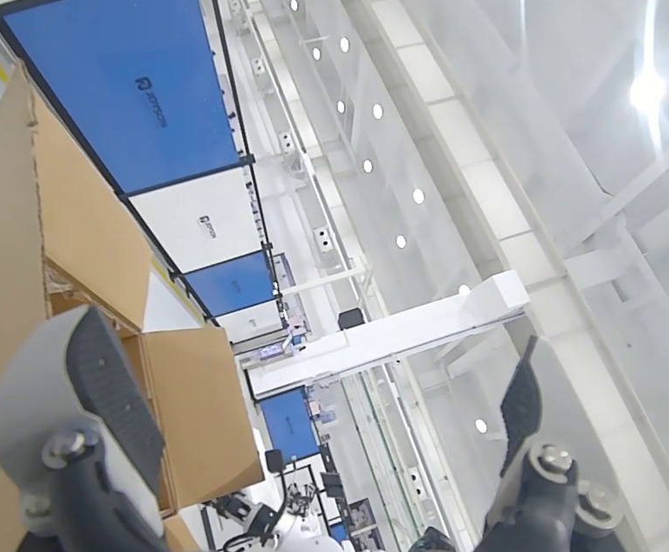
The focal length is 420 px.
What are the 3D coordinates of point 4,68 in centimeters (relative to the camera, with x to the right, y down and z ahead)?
(-165.9, -105.2, 203.1)

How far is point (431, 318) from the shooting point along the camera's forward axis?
549.9 cm

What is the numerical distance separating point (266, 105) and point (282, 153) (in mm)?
953

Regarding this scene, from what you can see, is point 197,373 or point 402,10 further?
point 402,10

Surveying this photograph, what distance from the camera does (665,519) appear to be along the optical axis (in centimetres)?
415.0

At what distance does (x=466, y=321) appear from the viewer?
5292 millimetres

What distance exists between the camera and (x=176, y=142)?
9.296 ft

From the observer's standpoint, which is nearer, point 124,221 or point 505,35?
point 124,221

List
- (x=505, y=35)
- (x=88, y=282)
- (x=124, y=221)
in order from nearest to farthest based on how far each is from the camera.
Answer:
(x=88, y=282) < (x=124, y=221) < (x=505, y=35)

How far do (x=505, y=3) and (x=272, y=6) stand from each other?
15.810 feet

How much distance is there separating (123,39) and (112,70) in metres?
0.19

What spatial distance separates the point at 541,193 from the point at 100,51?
4580 mm

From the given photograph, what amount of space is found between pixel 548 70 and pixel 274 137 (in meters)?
4.23

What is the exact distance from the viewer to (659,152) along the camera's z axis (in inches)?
150.22

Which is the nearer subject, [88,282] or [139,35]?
[88,282]

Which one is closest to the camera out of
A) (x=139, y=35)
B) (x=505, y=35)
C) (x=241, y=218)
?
(x=139, y=35)

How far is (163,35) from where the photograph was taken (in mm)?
2237

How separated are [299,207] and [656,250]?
16.024 ft

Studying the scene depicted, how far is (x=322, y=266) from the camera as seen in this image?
7.07m

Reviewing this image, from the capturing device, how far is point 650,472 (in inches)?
168.77

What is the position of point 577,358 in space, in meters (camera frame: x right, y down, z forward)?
(2.736, 0.930, 4.651)

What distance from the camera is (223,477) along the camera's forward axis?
0.49 metres

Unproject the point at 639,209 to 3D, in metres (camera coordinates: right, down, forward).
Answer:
(2.999, -0.657, 4.172)
